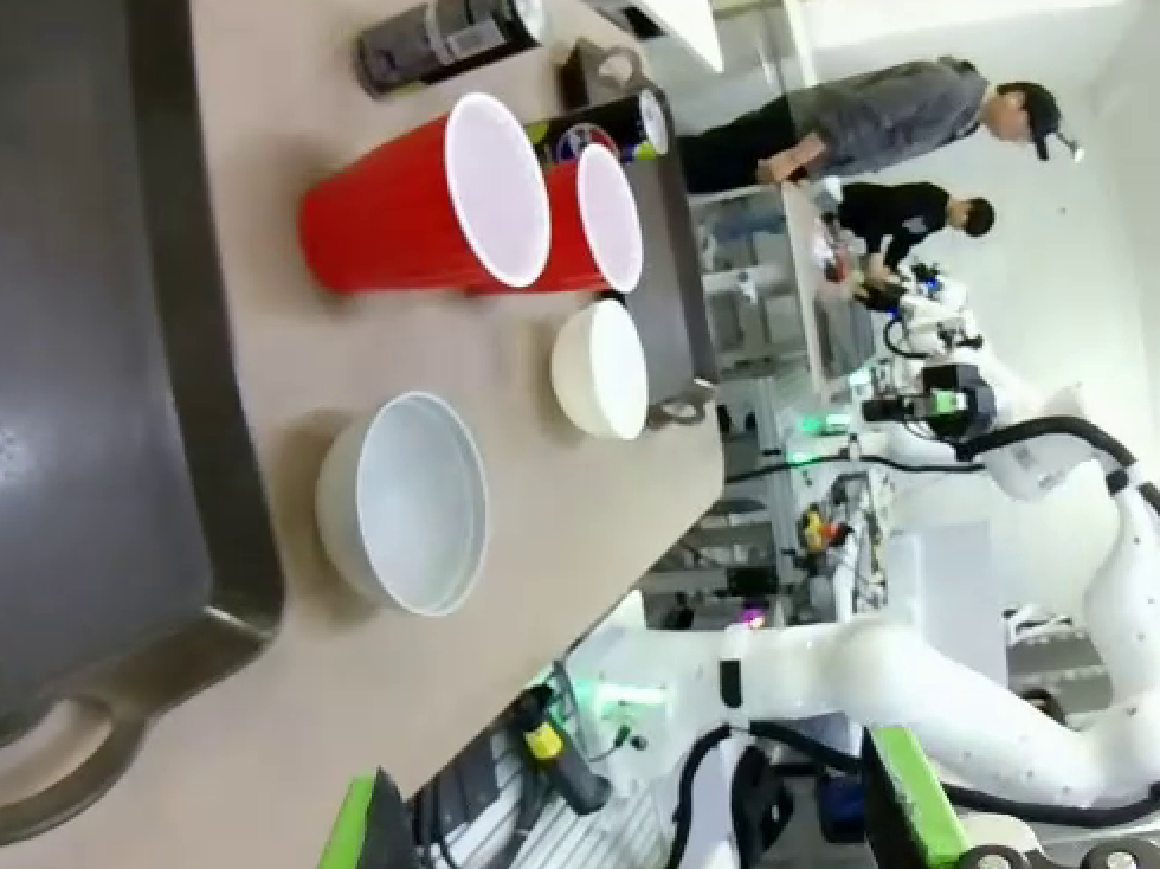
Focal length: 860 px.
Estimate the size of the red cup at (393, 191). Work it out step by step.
True span ≈ 12.8 cm
Opposite edges: (305, 193), (545, 189)
Span in the image = √((545 − 305)² + (193 − 189)²) = 240 px
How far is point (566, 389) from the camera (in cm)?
70.7
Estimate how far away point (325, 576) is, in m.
0.433
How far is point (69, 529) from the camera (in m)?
0.294
